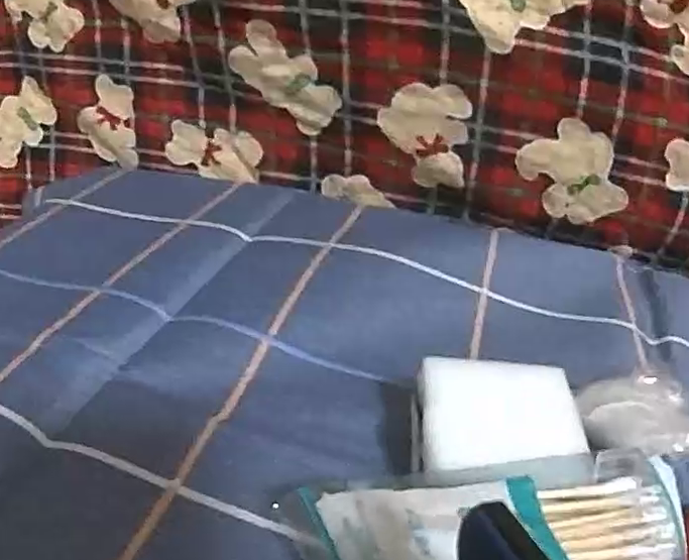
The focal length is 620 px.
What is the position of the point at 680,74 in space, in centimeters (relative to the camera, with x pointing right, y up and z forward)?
(20.7, 12.3, 31.7)

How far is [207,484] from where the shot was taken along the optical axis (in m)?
0.19

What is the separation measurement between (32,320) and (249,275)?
4.41 inches

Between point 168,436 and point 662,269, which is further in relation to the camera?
point 662,269

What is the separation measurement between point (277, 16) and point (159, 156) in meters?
0.16

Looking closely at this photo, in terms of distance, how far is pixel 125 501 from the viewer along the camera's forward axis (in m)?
0.18

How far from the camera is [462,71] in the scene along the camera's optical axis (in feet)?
1.15

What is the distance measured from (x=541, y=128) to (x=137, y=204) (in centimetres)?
26.1

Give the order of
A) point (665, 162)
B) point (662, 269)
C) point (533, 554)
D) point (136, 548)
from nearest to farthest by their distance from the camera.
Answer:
point (533, 554)
point (136, 548)
point (665, 162)
point (662, 269)

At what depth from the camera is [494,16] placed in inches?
12.84

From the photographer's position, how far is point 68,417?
20.9 cm

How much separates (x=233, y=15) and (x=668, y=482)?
0.34m

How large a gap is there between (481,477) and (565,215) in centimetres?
26.2

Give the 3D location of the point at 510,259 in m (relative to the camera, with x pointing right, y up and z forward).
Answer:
(0.101, 0.013, 0.364)

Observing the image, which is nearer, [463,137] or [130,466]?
[130,466]

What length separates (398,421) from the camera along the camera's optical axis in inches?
9.34

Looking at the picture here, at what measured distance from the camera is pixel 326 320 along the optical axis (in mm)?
288

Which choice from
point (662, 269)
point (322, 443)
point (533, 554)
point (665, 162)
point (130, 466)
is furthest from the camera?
point (662, 269)

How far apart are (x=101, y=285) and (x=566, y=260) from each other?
0.28 m

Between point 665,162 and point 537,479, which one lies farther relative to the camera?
point 665,162

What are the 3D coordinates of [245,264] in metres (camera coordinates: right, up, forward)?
(-0.052, 0.008, 0.325)

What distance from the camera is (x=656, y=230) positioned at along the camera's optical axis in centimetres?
37.7

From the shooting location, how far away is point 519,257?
0.37m
